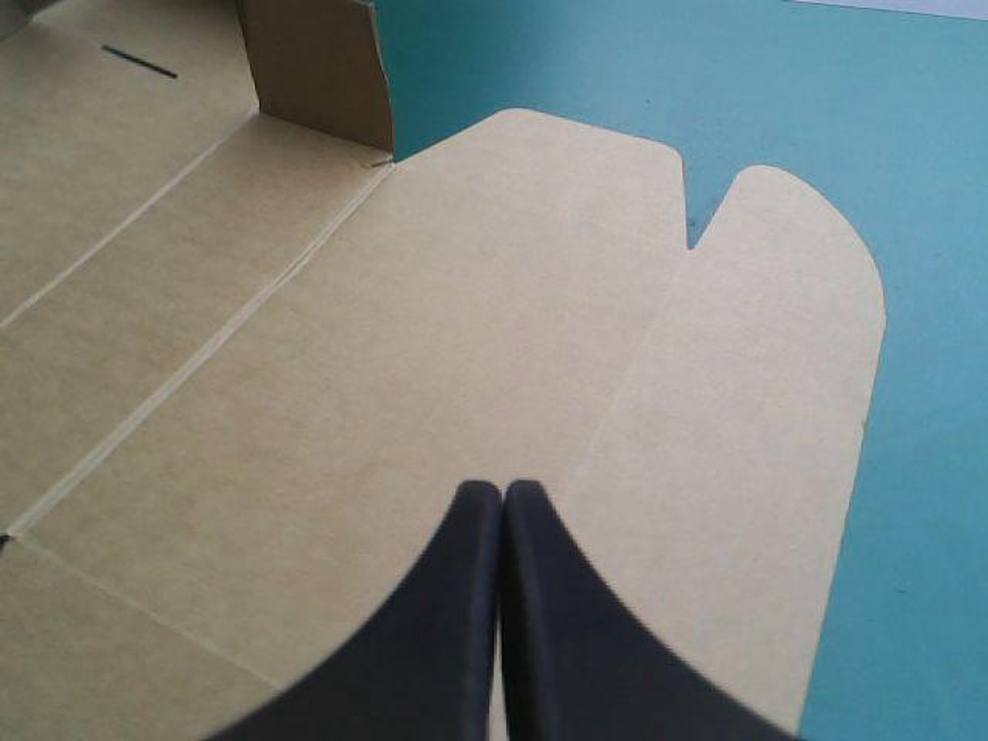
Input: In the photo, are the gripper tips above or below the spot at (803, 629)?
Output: above
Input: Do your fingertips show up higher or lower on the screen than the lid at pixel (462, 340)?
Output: lower
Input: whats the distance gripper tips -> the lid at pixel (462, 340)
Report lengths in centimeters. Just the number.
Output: 25.1
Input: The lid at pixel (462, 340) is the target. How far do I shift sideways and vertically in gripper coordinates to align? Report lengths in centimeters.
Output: left 1.7 / down 6.1
